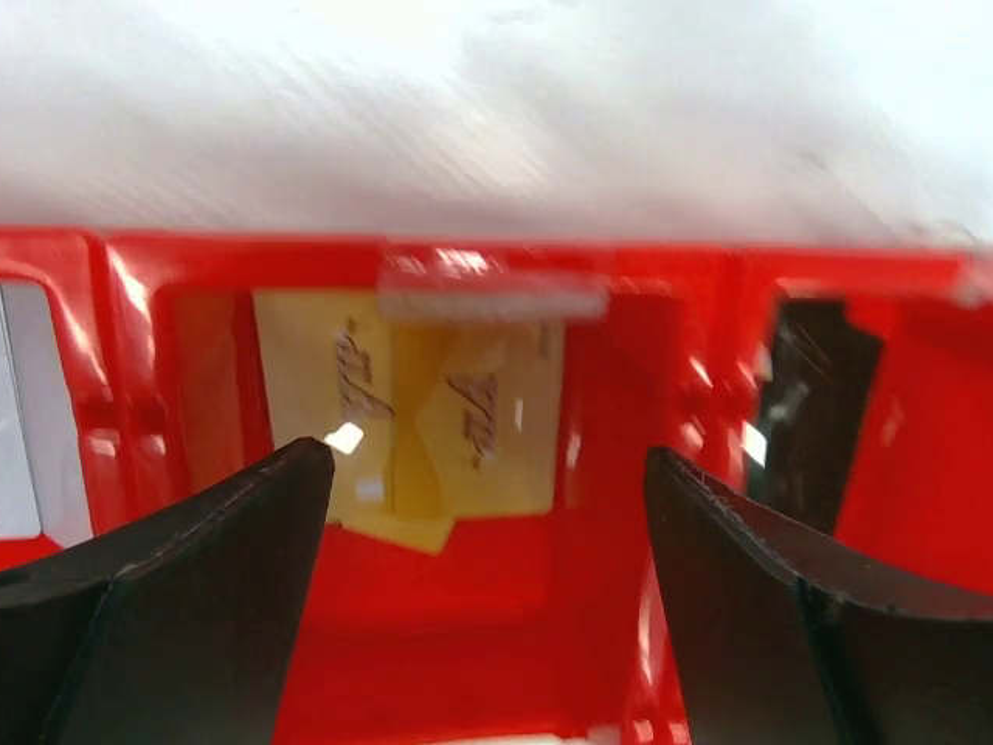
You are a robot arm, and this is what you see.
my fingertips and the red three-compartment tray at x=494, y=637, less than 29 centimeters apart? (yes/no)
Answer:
yes
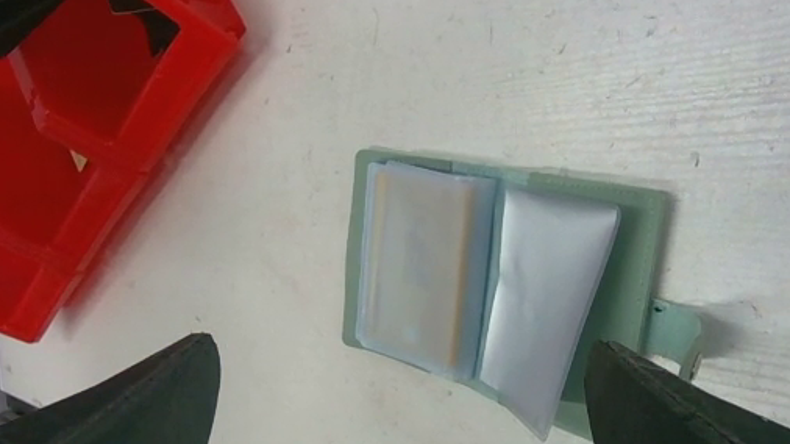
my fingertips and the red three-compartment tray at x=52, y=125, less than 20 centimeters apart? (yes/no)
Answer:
no
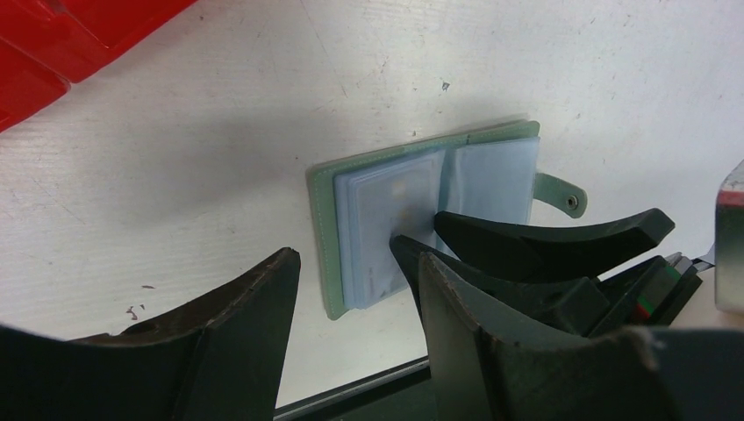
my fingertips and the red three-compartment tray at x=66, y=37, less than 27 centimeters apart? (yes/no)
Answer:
yes
